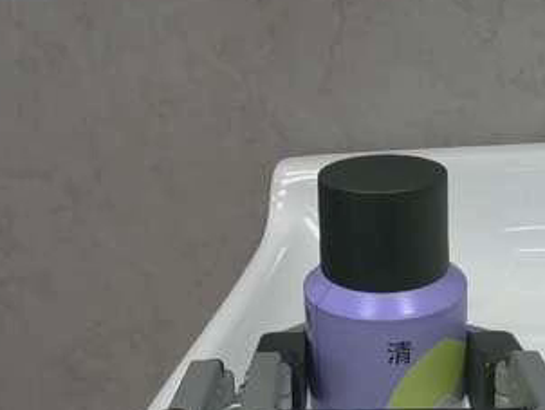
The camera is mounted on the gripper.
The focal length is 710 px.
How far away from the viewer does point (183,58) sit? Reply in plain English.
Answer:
About 16.2 inches from the camera.
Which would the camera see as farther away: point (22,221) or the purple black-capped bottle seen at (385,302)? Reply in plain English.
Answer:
It's point (22,221).
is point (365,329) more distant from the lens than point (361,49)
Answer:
No
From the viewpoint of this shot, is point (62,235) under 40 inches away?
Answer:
Yes
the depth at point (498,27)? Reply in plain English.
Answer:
Point (498,27) sits about 14.1 inches away.
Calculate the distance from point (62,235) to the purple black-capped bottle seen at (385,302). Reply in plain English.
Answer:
I get 13.3 inches.
